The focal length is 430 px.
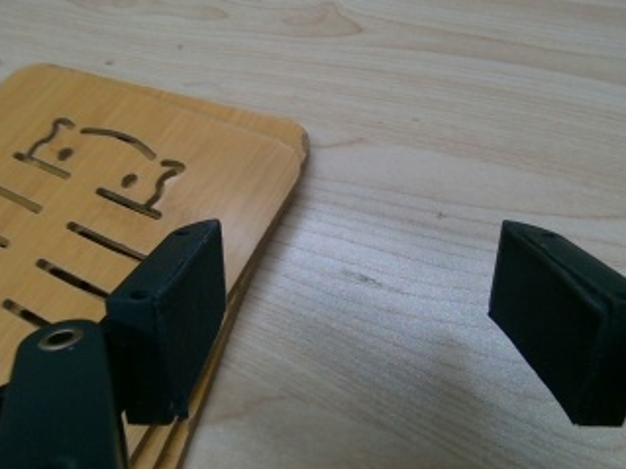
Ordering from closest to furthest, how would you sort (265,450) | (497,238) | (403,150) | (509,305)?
(509,305) < (265,450) < (497,238) < (403,150)

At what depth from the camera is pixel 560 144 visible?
15.3 cm

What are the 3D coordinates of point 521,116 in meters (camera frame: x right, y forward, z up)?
(0.080, 0.160, 0.045)

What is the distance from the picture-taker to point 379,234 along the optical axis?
14.4 cm

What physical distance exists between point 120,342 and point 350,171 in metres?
0.108

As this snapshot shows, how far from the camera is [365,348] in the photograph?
0.416ft

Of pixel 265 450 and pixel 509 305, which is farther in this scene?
pixel 265 450

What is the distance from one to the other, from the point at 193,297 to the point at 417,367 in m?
0.074

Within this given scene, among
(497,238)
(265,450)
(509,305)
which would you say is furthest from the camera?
(497,238)

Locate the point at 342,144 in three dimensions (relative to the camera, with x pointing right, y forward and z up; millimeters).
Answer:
(11, 163, 35)

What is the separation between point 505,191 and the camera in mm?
146

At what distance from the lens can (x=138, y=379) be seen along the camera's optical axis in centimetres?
6.9

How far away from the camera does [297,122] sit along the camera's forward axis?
171mm

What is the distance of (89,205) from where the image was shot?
153 millimetres

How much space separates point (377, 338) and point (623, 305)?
0.243ft

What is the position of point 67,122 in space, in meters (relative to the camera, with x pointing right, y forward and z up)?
(-0.098, 0.173, 0.045)

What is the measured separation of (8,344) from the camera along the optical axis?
0.433 feet

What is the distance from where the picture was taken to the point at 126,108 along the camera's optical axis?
0.567ft

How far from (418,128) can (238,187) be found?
0.237ft

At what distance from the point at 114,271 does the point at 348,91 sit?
0.112m

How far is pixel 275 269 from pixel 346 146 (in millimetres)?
56

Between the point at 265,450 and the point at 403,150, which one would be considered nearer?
the point at 265,450
